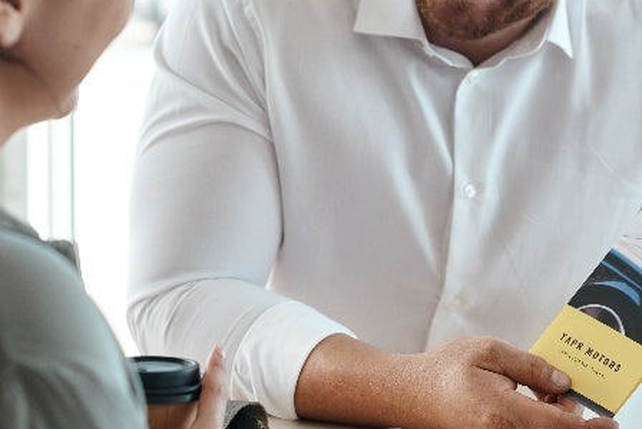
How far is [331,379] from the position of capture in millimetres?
1704

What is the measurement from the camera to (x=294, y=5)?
2193 millimetres

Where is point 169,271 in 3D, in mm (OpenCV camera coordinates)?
(-201, 76, 1992)

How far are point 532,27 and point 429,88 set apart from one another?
0.61 feet

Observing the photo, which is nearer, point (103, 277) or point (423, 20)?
point (423, 20)

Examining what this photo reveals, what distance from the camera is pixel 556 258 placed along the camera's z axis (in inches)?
87.1

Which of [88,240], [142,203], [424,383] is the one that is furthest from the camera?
[88,240]

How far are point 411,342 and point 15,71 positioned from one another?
1.24 metres

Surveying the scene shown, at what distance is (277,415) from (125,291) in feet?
1.27

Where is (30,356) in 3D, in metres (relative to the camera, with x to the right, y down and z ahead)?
(-0.17, 0.08, 0.88)

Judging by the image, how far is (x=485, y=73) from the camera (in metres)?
2.21

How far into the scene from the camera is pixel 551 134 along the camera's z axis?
223cm

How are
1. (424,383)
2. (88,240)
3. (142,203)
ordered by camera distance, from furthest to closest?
(88,240), (142,203), (424,383)

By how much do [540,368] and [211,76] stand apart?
0.76 m

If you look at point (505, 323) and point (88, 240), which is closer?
point (505, 323)

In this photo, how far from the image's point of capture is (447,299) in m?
2.18

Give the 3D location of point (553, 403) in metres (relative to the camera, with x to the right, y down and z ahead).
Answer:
(0.25, 0.20, 1.60)

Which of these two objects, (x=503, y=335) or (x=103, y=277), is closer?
(x=503, y=335)

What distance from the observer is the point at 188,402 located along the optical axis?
135 centimetres

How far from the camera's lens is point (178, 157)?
2050 mm

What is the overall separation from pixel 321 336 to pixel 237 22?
0.59 m

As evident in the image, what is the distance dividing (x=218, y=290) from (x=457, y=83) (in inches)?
20.9

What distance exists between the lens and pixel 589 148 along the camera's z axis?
2230mm
